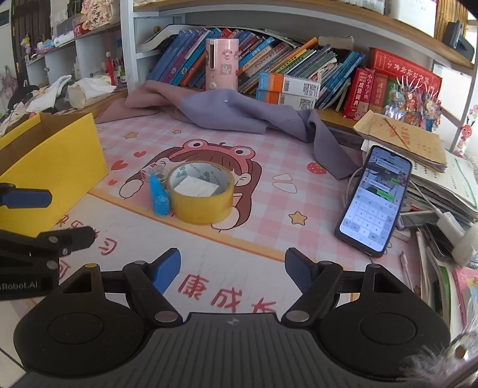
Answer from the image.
<question>Sliding the yellow cardboard box at (55,154) straight sideways out of the frame, which way is the shorter trip, right or left? Answer in JSON.</question>
<answer>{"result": "left"}</answer>
<question>In normalised coordinates running from -1 at the left edge to +1 at the right edge, is the phone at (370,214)'s horizontal coordinate positive or negative? Answer in JSON.</question>
<answer>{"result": "positive"}</answer>
<question>Taking x as the pixel column, increasing rightward, which object would argmin over x return: the phone or the yellow tape roll? Answer in JSON.</question>
<answer>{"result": "the yellow tape roll"}</answer>
<question>If the robot shifts sideways to the camera's left, does it go away from or toward the yellow cardboard box at (55,154)? Answer in JSON.</question>
<answer>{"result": "toward"}</answer>
